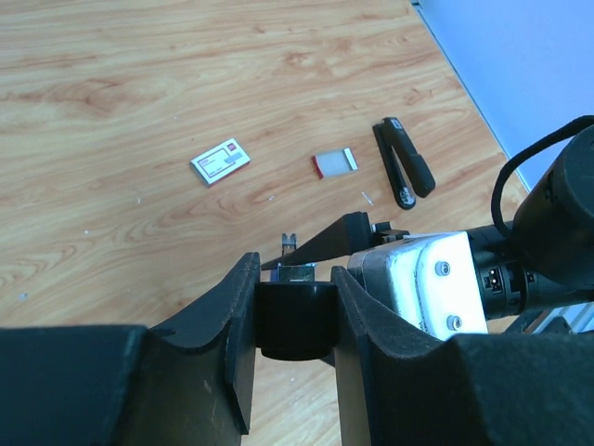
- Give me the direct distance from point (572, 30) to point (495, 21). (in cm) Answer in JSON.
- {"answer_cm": 14.6}
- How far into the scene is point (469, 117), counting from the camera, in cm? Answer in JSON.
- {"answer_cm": 73.3}
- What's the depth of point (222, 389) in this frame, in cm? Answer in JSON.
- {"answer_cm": 7.6}
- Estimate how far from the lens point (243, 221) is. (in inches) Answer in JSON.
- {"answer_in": 18.4}
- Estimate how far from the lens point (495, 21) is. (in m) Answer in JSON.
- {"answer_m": 0.743}
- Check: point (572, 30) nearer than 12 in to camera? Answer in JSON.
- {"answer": false}
